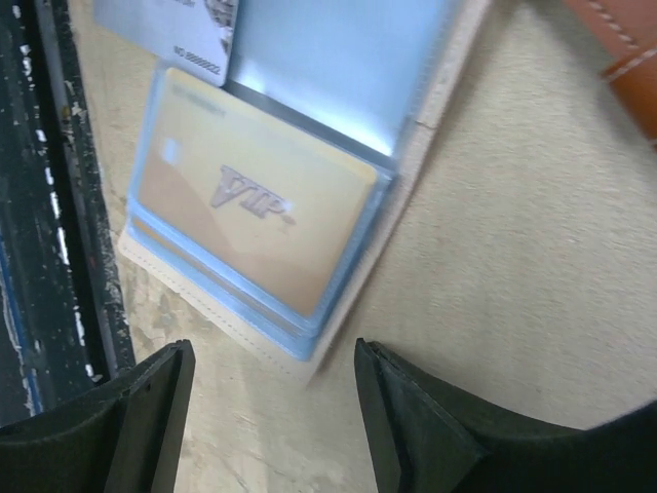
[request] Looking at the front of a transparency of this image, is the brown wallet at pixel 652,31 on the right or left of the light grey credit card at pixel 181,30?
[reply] Right
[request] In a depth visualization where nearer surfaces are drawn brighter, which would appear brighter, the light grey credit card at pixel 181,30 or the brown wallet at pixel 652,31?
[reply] The brown wallet
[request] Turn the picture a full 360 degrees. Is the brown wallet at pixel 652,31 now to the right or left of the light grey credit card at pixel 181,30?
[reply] Right
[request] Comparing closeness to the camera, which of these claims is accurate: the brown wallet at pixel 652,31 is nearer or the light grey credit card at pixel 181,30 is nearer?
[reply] The brown wallet is nearer
